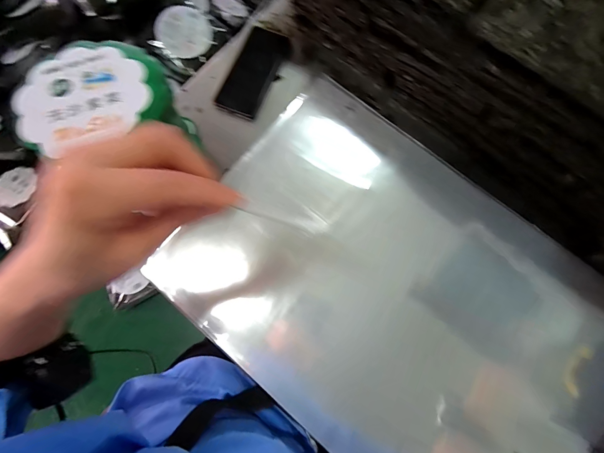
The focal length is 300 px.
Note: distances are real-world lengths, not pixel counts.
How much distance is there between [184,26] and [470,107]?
84.3cm

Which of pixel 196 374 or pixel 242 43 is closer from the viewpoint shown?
pixel 196 374

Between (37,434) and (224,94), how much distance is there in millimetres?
471

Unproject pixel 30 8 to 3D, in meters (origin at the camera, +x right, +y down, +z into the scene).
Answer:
(-0.681, -0.549, 0.764)

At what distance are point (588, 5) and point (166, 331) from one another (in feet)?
4.084

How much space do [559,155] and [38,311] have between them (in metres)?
0.510

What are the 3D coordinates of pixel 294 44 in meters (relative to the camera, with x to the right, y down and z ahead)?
(-0.014, -0.314, 0.525)

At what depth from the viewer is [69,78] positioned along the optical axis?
12.28 inches

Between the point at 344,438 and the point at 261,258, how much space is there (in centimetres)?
39.4

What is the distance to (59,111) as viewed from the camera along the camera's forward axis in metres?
0.302

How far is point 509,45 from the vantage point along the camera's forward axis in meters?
0.312

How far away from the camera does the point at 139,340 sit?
1057mm

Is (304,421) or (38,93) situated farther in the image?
(304,421)

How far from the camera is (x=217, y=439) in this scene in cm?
32.4

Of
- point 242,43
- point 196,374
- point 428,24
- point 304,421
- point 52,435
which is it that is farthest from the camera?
point 304,421

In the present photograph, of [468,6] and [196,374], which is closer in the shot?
[468,6]

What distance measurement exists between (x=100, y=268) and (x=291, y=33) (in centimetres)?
51.5

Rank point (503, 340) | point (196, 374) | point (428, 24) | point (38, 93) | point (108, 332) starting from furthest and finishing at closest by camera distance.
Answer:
point (108, 332), point (503, 340), point (196, 374), point (428, 24), point (38, 93)

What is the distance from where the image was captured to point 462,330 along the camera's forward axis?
0.809 metres

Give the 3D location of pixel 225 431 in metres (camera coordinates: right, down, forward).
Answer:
(-0.084, 0.225, 0.333)

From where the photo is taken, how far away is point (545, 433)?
0.423 m

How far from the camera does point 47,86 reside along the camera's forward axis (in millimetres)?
309

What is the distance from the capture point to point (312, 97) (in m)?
0.480
